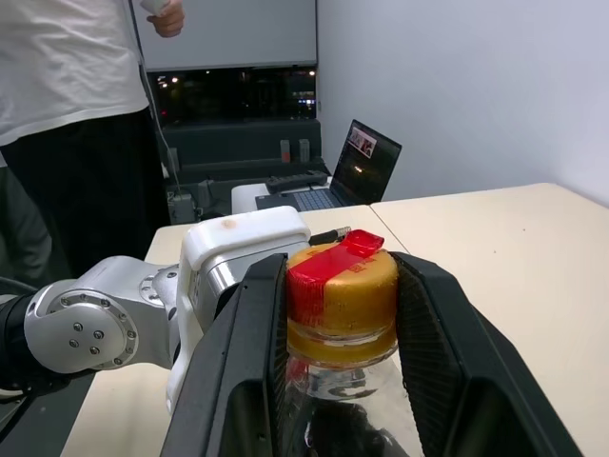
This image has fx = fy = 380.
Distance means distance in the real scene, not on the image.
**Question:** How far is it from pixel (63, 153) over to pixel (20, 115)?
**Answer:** The estimated distance from pixel (20, 115) to pixel (63, 153) is 9.5 cm.

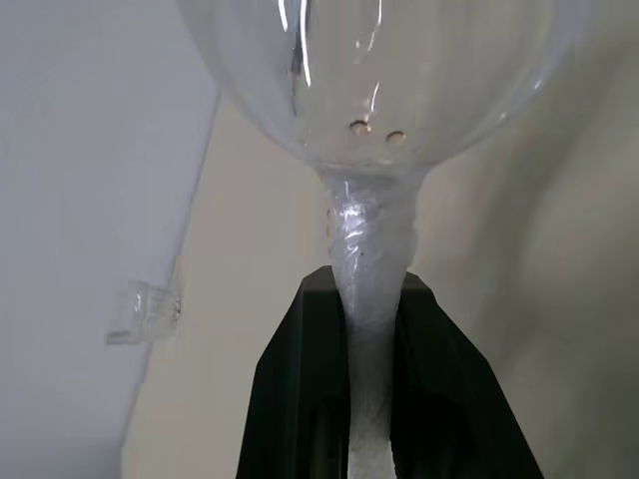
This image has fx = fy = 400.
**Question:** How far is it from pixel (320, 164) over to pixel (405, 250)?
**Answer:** The estimated distance from pixel (405, 250) to pixel (320, 164) is 2.2 cm.

